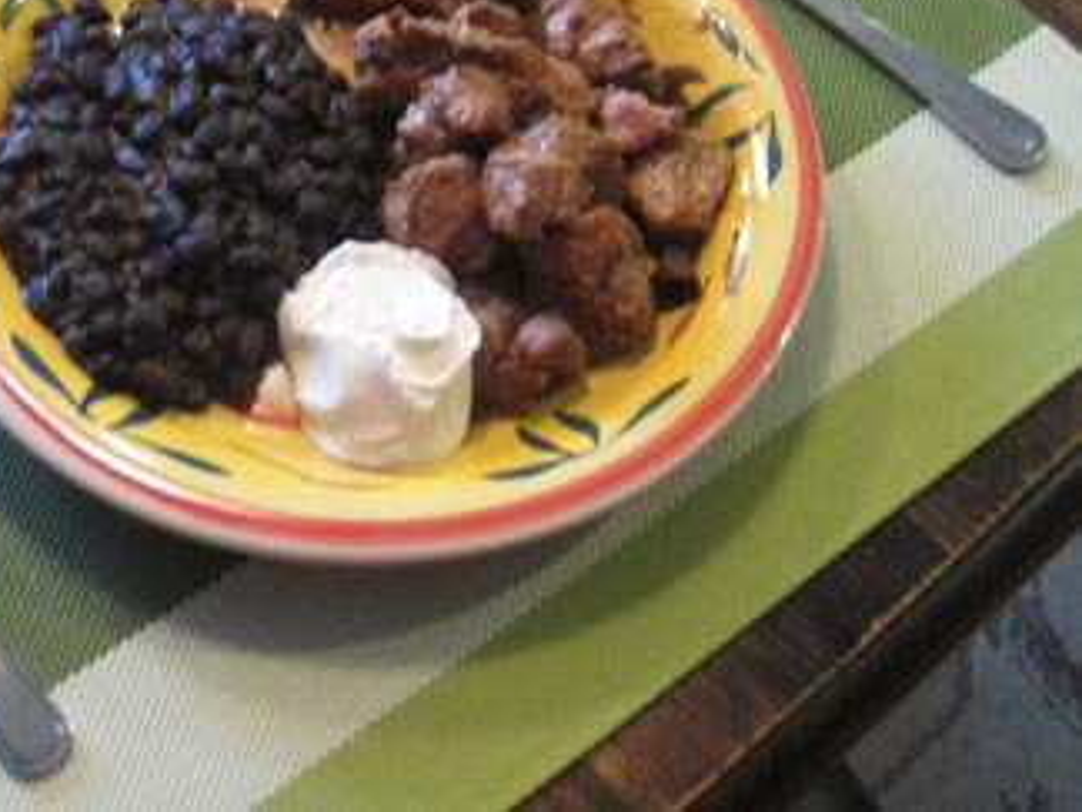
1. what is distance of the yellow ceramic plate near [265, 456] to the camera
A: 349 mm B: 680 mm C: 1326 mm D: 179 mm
B
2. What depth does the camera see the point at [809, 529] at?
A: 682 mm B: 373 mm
A
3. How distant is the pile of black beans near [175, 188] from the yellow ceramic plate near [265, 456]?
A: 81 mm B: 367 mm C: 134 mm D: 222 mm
A
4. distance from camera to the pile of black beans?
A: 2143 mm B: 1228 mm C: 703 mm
C
